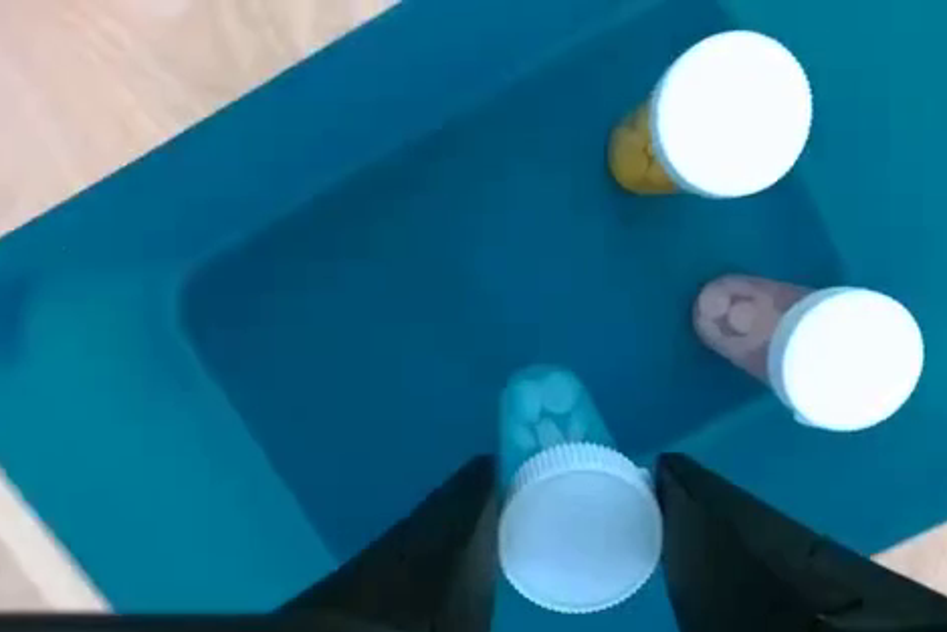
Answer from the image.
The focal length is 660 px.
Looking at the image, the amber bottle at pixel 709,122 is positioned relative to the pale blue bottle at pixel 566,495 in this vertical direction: up.
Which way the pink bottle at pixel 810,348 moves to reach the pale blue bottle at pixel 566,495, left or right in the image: left.
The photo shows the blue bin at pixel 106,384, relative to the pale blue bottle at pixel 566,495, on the left.
